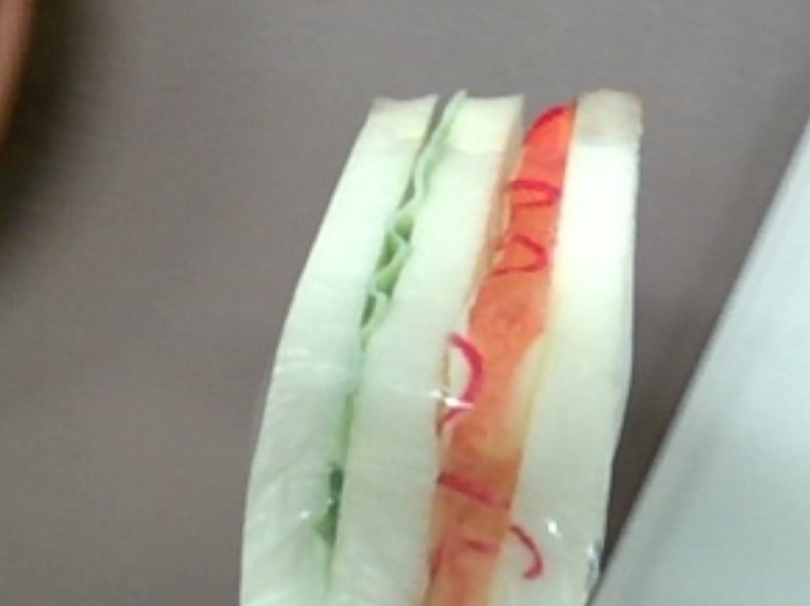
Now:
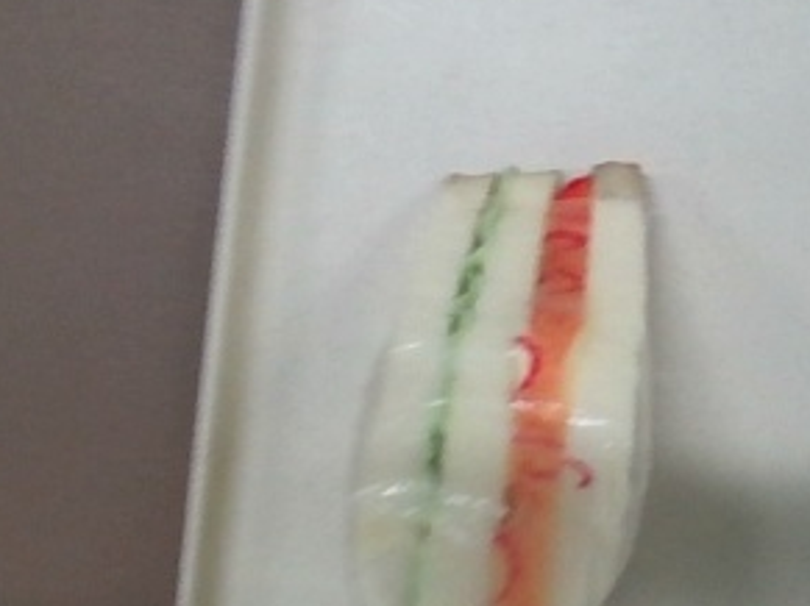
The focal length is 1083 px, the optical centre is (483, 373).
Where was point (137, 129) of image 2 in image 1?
[689, 178]
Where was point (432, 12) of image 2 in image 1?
out of view
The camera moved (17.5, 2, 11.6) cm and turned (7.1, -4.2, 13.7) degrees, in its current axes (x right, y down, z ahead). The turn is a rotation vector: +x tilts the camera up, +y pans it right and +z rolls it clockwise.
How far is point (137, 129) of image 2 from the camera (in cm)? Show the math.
In image 1: (689, 178)
Lens distortion: small
With the camera's turn undone = (689, 178) rotated by (-7.1, 4.2, -13.7) degrees = (731, 259)
Disparity in x = 731 - 137 = 594 px
Pixels from centre = 731 - 483 = 248 px
Depth = (focal length * move right - pixels from centre * move ahead) / disparity = (1083 * 17.5 - 248 * 11.6) / 594 = (18952.5 - 2876.8) / 594 = 16075.7 / 594 = 27.1 cm
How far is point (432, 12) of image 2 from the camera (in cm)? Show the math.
In image 1: out of view, so can't triangulate
Depth ~ 25.6 cm
